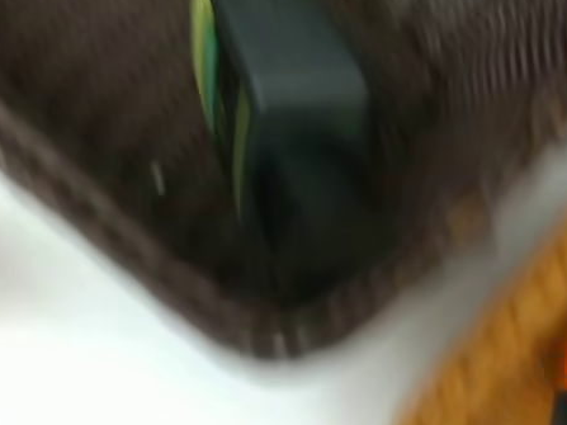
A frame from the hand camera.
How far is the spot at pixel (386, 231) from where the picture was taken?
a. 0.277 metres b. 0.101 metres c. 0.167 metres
a. 0.277 metres
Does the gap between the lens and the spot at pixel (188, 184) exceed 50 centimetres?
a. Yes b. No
b. No
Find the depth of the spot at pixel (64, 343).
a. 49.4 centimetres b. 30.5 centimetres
b. 30.5 centimetres
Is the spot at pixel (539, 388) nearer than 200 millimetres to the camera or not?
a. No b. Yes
a. No
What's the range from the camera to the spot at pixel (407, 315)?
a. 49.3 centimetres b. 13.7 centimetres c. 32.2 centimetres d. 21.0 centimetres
c. 32.2 centimetres
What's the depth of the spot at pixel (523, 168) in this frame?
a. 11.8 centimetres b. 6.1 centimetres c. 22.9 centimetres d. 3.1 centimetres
c. 22.9 centimetres
